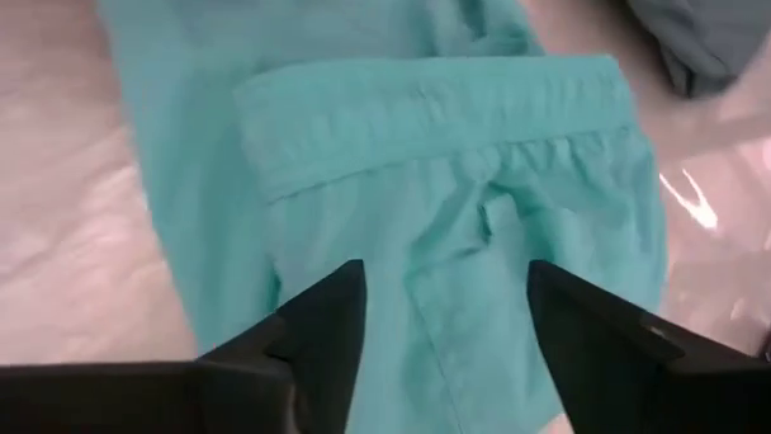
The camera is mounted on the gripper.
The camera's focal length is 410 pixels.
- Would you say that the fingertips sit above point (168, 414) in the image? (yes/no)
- Yes
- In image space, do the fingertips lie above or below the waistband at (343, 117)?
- Below
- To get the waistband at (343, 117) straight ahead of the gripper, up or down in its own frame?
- Up
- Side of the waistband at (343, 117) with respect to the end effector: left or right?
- Left
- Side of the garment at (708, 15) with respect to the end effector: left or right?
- Right
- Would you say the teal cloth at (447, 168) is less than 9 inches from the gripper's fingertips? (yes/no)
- Yes
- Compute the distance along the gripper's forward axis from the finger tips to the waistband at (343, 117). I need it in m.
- 0.083 meters
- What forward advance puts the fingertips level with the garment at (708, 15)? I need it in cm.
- 25.5 centimeters
